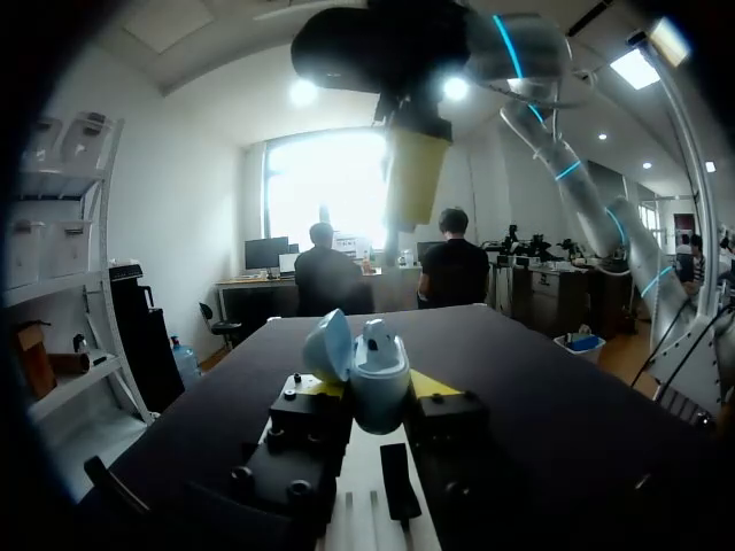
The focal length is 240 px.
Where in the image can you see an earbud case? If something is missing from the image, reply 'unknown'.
column 379, row 372

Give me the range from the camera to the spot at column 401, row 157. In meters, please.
around 0.09 m

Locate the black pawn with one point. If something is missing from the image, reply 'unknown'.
unknown

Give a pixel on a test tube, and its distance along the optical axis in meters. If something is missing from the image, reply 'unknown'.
unknown

